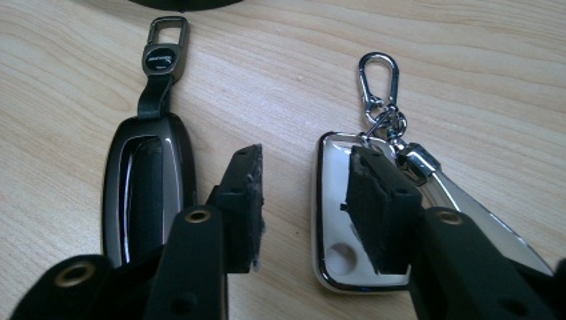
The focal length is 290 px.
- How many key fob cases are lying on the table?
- There are two key fob cases on the table.
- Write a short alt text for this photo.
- Robot gripper above key fobs on a wooden surface
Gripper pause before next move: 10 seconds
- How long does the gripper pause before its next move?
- 10 seconds
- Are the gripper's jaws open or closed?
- The gripper's jaws are open.
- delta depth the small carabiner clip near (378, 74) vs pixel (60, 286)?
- About 10.4 cm.
